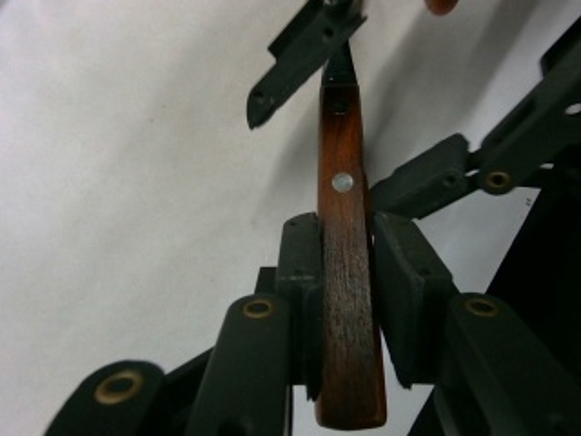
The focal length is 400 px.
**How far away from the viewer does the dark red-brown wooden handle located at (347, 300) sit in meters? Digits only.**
0.082

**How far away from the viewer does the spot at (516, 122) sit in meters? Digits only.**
0.100

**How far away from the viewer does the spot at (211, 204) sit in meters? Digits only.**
0.150

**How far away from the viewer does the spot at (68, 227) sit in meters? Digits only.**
0.150

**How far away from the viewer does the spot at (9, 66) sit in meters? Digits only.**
0.159

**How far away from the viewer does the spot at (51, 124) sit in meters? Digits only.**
0.156

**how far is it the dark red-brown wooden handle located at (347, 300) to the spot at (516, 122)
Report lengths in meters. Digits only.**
0.066

